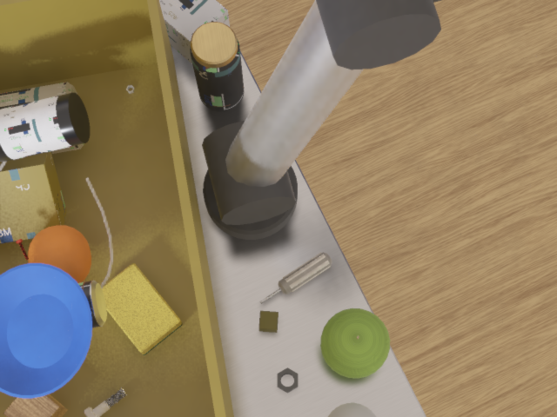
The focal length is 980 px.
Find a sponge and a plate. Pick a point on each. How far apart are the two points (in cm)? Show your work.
Sponge: pixel (139, 309), depth ≈ 119.9 cm
Plate: pixel (41, 329), depth ≈ 107.9 cm
Difference in the image plane ≈ 9.2 cm
Depth difference = 119.9 - 107.9 = 12.0 cm
Distance = sqrt(difference in the image plane^2 + depth difference^2) = sqrt(9.2^2 + 12.0^2) = 15.1 cm
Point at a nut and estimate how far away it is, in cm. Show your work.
Pixel: (282, 374)
Edge pixels: (287, 367), (287, 393)
Apparent size = 393 - 367 = 26 px
True size ≈ 3.0 cm
Depth = focal length * true size / apparent size = 980 * 3.0 / 26 = 113.1 cm
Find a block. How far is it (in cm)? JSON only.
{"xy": [268, 321], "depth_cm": 120.4}
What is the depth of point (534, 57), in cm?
212.0
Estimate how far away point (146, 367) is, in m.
1.21
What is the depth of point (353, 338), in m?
1.14
